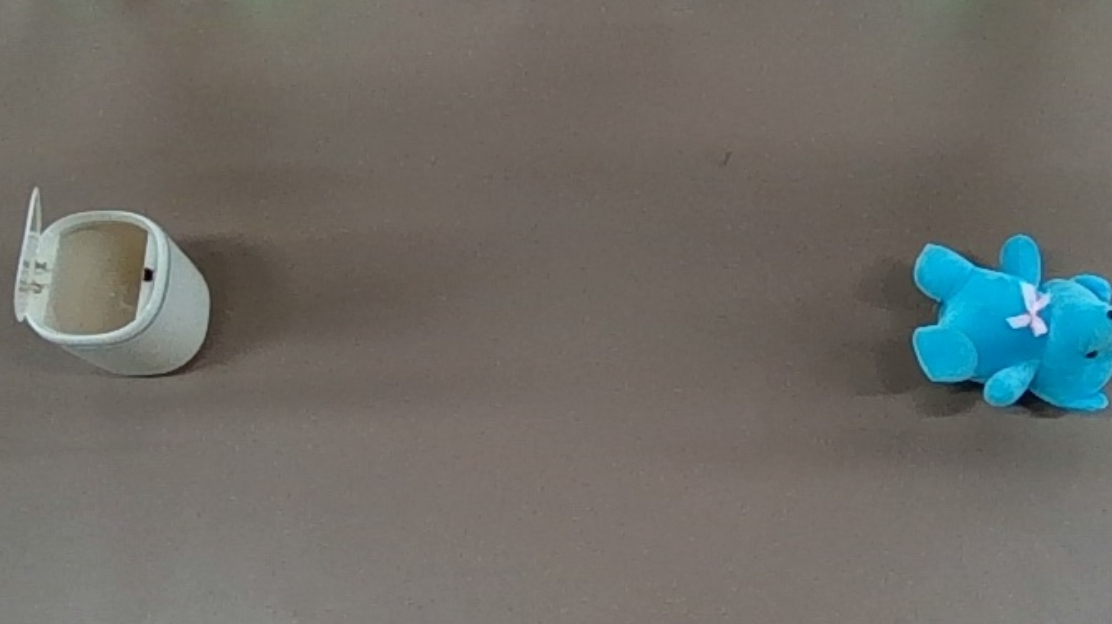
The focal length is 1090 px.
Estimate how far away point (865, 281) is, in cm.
114.0
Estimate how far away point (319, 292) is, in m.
1.15
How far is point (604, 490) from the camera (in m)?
1.07
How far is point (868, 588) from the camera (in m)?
1.03
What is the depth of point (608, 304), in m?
1.14
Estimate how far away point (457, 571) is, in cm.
104.5
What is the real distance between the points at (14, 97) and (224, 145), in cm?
25.4
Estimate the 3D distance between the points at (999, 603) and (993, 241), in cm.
36.8
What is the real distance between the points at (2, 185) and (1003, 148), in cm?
109.6
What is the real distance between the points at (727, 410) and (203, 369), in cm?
53.9
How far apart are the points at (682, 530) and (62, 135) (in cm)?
80.9
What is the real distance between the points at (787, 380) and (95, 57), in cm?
86.1
